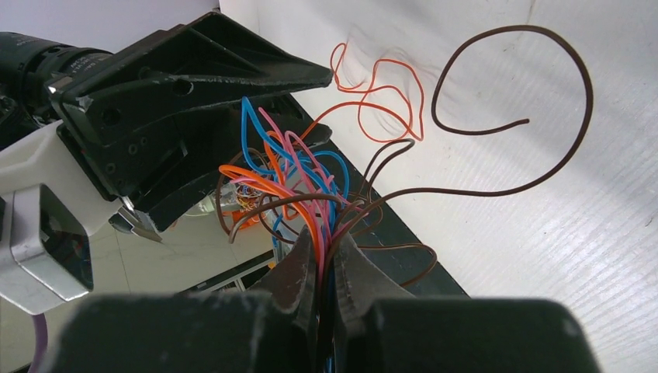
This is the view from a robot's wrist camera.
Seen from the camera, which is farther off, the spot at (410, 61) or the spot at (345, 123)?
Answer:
spot at (345, 123)
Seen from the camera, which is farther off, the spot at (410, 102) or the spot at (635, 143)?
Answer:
spot at (410, 102)
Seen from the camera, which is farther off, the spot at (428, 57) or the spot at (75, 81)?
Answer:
spot at (428, 57)
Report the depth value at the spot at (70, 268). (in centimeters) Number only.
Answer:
13.8
